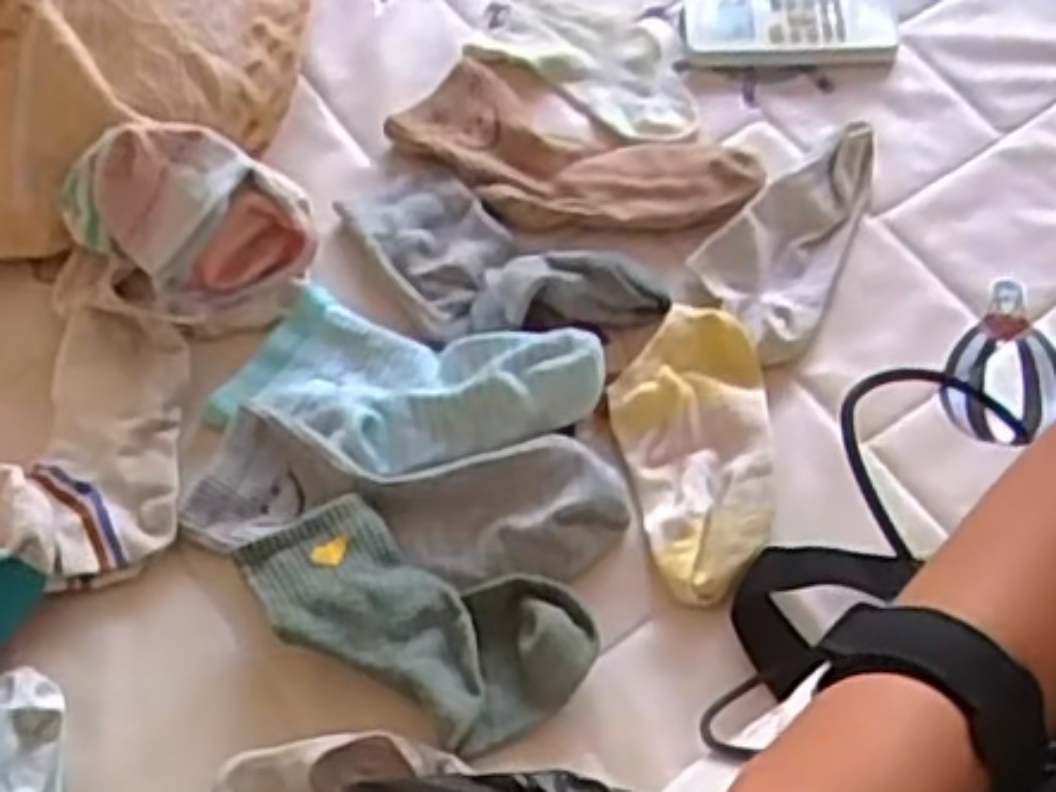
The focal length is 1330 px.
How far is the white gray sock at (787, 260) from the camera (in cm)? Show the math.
Edges: (871, 130), (727, 312)
Real size ≈ 13.1 cm
Size in the image = √((871 − 727)² + (312 − 130)²) = 232 px
Distance from the camera = focal length × real size ÷ size in the image = 1330 × 13.1 ÷ 232 = 75.1 cm
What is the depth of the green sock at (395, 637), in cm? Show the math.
Edges: (276, 530), (555, 716)
Real size ≈ 15.8 cm
Size in the image = √((555 − 276)² + (716 − 530)²) = 335 px
Distance from the camera = focal length × real size ÷ size in the image = 1330 × 15.8 ÷ 335 = 62.7 cm
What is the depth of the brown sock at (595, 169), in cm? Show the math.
Edges: (405, 109), (723, 222)
Real size ≈ 19.2 cm
Size in the image = √((723 − 405)² + (222 − 109)²) = 337 px
Distance from the camera = focal length × real size ÷ size in the image = 1330 × 19.2 ÷ 337 = 75.8 cm
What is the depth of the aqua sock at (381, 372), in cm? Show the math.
Edges: (242, 364), (584, 422)
Real size ≈ 17.6 cm
Size in the image = √((584 − 242)² + (422 − 364)²) = 347 px
Distance from the camera = focal length × real size ÷ size in the image = 1330 × 17.6 ÷ 347 = 67.5 cm
